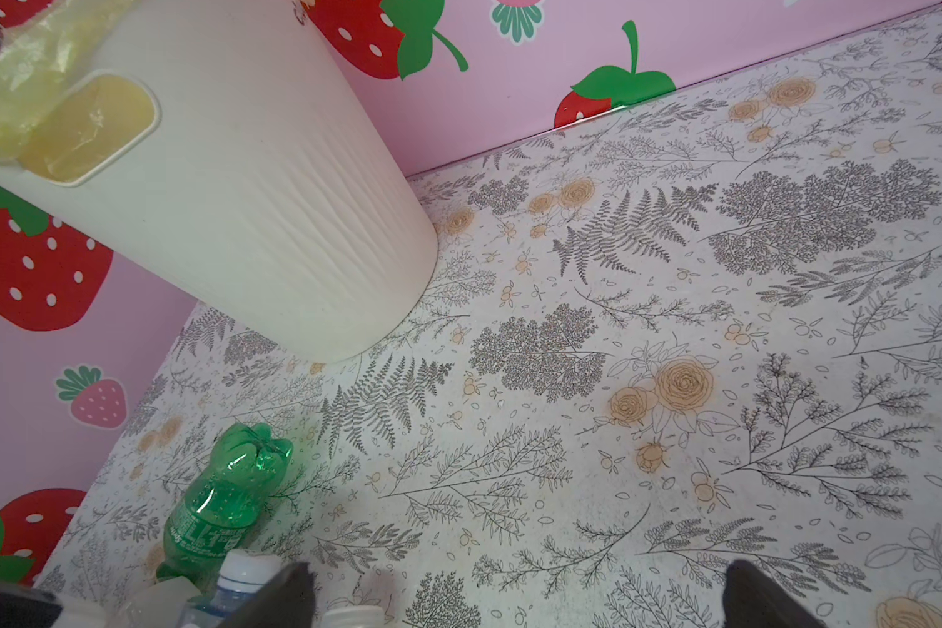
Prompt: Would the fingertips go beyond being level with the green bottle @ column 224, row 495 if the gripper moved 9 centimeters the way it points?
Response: no

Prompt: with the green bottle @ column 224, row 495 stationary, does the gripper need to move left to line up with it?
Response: yes

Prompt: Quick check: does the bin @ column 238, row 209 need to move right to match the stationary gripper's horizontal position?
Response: yes

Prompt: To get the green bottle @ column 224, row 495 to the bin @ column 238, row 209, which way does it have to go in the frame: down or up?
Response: up

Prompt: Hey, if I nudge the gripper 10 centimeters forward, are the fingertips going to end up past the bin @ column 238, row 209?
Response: no

